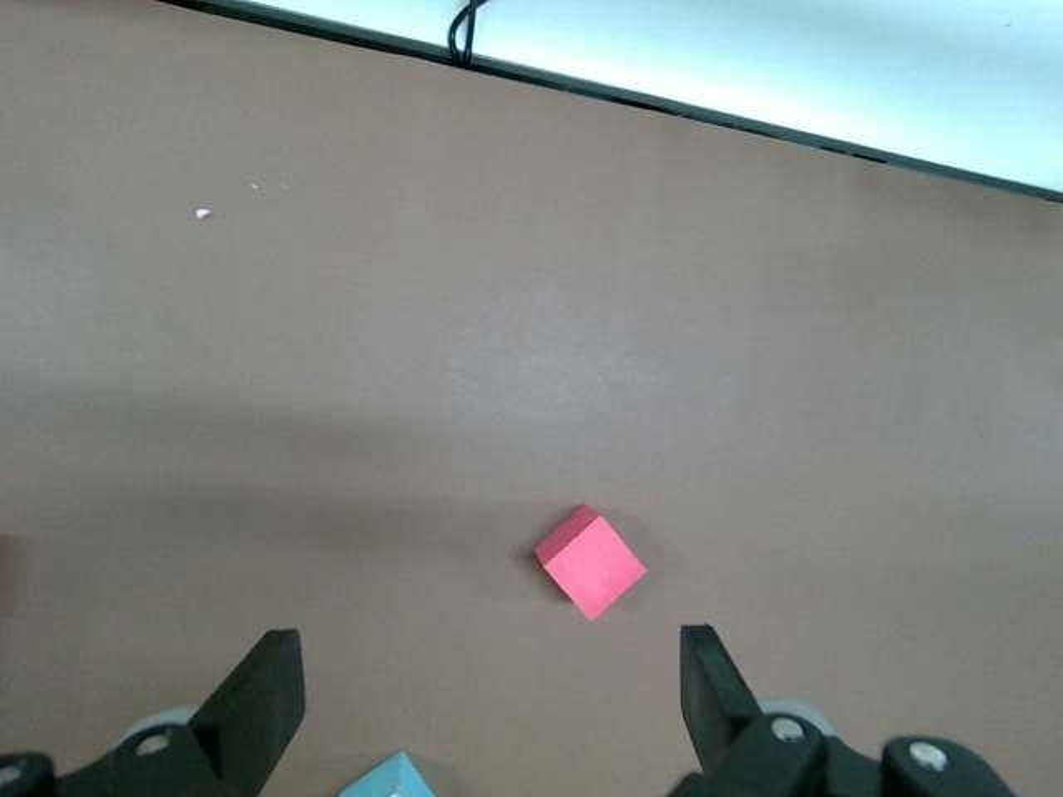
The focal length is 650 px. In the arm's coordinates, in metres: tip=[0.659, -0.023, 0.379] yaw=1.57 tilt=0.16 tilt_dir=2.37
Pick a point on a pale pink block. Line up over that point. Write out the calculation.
Pale pink block: at (585, 555)
Spot straight below the gripper: (467, 472)
Offset right in the image ≈ 0.089 m
Offset up in the image ≈ -0.061 m
Image right, in the arm's axes = (cos(yaw), sin(yaw)) = (cos(1.57), sin(1.57)) = (0.001, 1.000)
Image up, in the arm's axes = (-sin(yaw), cos(yaw)) = (-1.000, 0.001)
Move = offset right × image right + offset up × image up = 0.089 × (0.001, 1.000) + (-0.061) × (-1.000, 0.001) = (0.061, 0.089) m
New position = tip + move = (0.659, -0.023) + (0.061, 0.089) = (0.720, 0.066) m
Distance to move = √(0.061² + 0.089²) = 0.108 m
Lined up before moving (within 0.02 m)? 0.108 ≥ 0.02, so no
